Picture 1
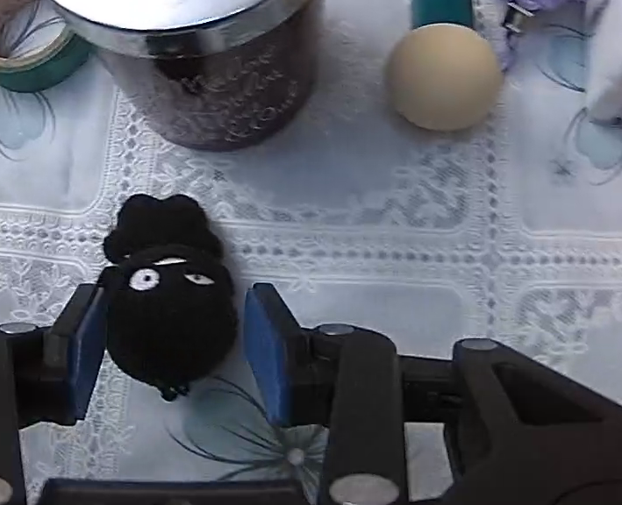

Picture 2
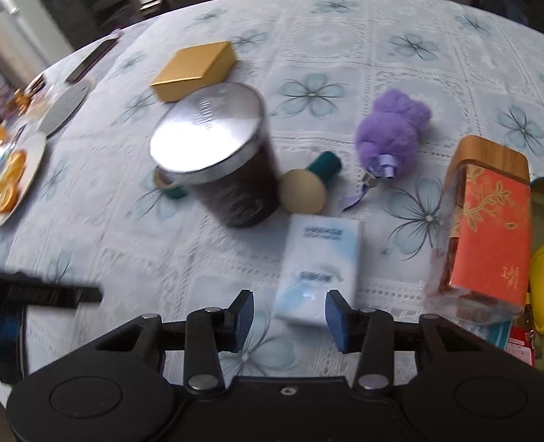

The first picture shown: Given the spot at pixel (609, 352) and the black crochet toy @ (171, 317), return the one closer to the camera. The black crochet toy @ (171, 317)
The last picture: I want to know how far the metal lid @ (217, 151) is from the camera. Approx. 16.4 cm
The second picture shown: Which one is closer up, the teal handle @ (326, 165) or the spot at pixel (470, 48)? The teal handle @ (326, 165)
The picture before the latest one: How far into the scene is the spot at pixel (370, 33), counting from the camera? Approx. 23.4 cm
